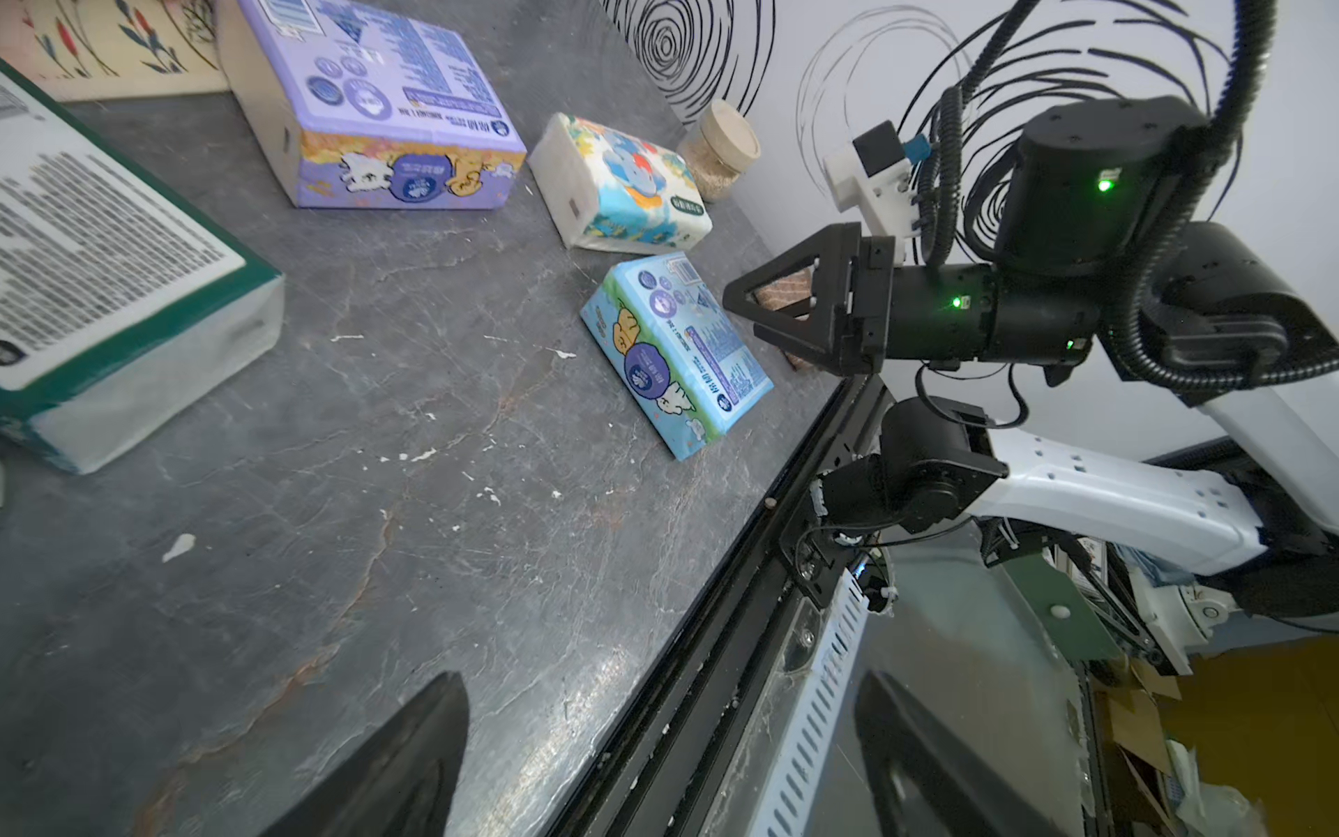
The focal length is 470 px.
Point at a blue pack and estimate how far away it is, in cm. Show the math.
Location: (685, 364)
Edges: (618, 265), (729, 428)
Size in pixels = √((729 - 618)² + (428 - 265)²) = 197 px
Actual size ≈ 13.4 cm
Depth = focal length × actual size / size in pixels = 470 × 13.4 / 197 = 32.0 cm
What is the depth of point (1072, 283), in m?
0.25
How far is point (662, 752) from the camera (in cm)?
27.0
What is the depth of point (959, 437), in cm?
34.9
